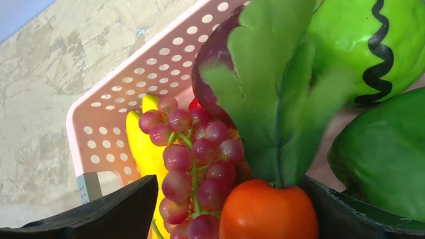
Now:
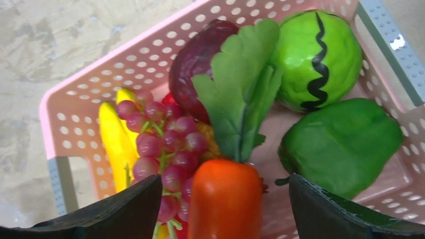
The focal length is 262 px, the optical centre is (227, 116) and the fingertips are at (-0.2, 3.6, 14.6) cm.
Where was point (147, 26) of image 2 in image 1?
[167, 24]
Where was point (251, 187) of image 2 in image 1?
[299, 219]
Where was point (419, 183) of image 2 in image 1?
out of view
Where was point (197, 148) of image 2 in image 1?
[233, 157]
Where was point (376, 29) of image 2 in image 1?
out of view
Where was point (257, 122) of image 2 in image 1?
[301, 125]
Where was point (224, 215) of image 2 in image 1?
out of view
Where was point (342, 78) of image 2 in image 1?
[411, 61]
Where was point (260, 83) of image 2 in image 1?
[297, 67]
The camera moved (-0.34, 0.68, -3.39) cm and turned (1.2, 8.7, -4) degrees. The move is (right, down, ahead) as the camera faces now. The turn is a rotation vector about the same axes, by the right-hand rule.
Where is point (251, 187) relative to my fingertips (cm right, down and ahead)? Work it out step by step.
In image 1: (299, 219)
Lens distortion: small
Without the rotation = (299, 219) rotated by (-1.2, -8.7, 4) degrees = (251, 226)
Parallax in y = 226 - 187 = 39 px
Pixels from centre = 226 - 116 = 110 px
Depth = (focal length · move down - pixels from centre · move ahead) / parallax = (262 · 0.68 - 110 · (-3.39)) / 39 = (178.16 - (-372.9)) / 39 = 551.06 / 39 = 14.1 cm
Right of the camera = (x - centre x) · depth / focal length = (251 - 227) · 14.1 / 262 = 1.3 cm
Down from the camera = (y - centre y) · depth / focal length = (187 - 116) · 14.1 / 262 = 3.8 cm
Offset = (right, down, depth) - fingertips = (1.3, 3.8, 14.1) - (-0.2, 3.6, 14.6) = (1.5, 0.2, -0.5) cm
Between the fingers? yes
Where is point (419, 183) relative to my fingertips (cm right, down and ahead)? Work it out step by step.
In image 1: out of view, so can't triangulate
Depth by eye ≈ 20.4 cm
Right of the camera ≈ 15.2 cm
Down from the camera ≈ 5.3 cm
Offset = (right, down, depth) - fingertips = (15.2, 5.3, 20.4) - (-0.2, 3.6, 14.6) = (15.4, 1.7, 5.8) cm
Between the fingers? no
